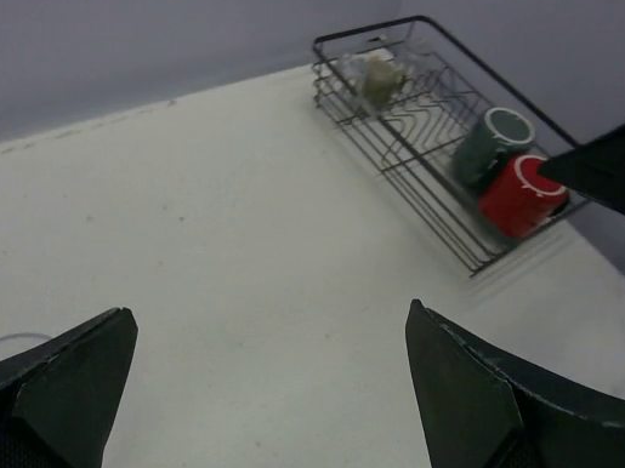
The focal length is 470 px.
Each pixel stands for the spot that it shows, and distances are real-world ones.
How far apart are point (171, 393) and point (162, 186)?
0.891 ft

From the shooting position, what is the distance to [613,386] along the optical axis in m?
0.60

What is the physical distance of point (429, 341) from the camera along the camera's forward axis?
13.2 centimetres

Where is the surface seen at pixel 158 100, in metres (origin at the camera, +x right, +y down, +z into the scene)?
(-0.230, -0.199, 0.705)

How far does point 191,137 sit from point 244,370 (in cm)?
34.5

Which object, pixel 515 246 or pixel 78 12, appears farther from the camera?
pixel 515 246

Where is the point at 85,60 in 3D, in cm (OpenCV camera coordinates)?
(-29.6, -22.7, 61.3)

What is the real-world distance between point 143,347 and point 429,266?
1.231ft

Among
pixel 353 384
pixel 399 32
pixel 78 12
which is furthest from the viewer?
pixel 399 32

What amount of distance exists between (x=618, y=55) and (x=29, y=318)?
0.82 meters

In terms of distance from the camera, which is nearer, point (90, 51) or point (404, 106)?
point (90, 51)

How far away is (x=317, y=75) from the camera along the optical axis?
81.8cm

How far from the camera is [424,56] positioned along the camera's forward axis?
92.8 cm

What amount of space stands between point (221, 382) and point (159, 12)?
48.4cm

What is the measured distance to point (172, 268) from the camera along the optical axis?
1.788 feet

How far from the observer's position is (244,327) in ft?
1.72

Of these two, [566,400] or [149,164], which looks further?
[149,164]

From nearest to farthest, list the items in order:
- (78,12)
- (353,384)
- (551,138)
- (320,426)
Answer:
1. (320,426)
2. (353,384)
3. (78,12)
4. (551,138)

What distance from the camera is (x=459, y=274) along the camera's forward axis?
0.64 metres

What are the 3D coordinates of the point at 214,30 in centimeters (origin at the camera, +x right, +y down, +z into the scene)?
(-14.6, -30.1, 70.9)

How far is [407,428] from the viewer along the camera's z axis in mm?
503

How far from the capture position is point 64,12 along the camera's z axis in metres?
0.55

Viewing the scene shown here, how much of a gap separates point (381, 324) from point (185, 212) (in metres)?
0.28
